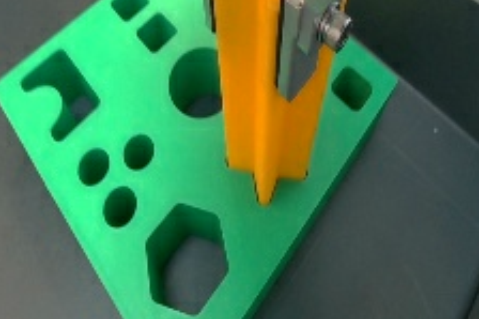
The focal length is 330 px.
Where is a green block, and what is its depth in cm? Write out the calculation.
Pixel: (112, 110)
Edges: (26, 60), (299, 238)
Apparent span = sqrt((299 - 26)**2 + (238 - 60)**2) = 326 px
Physical span ~ 23.6 cm
Distance from the camera = focal length * physical span / apparent span = 330 * 23.6 / 326 = 23.9 cm
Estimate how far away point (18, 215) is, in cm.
26.6
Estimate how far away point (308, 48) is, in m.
0.116
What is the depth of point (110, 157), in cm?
23.4
